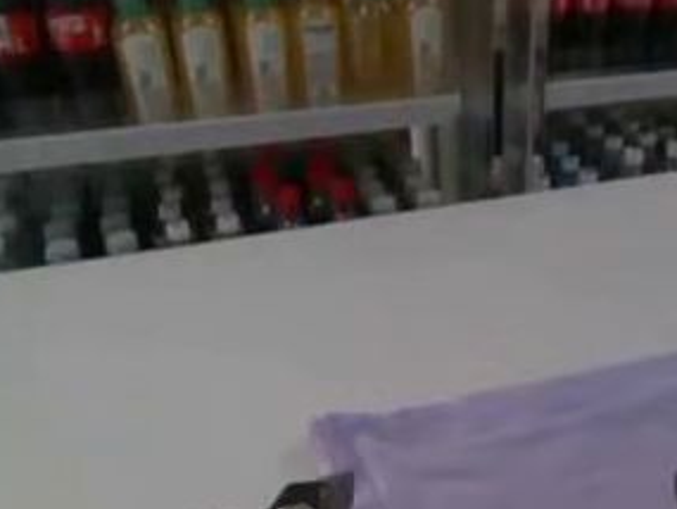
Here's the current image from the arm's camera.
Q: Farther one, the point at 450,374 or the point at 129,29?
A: the point at 129,29
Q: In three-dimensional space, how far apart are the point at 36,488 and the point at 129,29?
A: approximately 74.1 centimetres
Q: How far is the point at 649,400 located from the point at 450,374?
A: approximately 10.4 centimetres
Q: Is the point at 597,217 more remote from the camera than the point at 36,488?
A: yes
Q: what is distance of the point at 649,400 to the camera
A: approximately 37.4 centimetres
